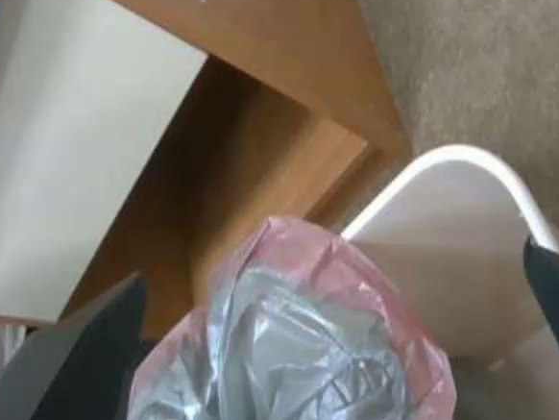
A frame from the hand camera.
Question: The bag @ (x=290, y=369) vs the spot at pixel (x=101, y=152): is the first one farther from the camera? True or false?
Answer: False.

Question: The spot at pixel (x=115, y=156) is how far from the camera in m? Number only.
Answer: 0.438

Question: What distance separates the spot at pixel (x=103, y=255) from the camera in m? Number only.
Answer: 0.685

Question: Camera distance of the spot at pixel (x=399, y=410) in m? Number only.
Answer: 0.226

